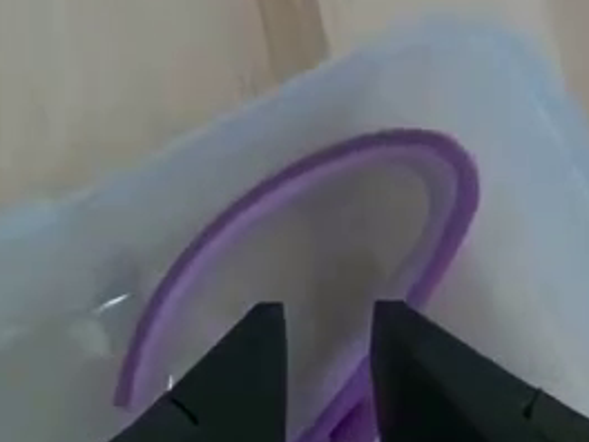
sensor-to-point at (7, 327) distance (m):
0.14
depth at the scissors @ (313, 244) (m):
0.14
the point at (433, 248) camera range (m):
0.14
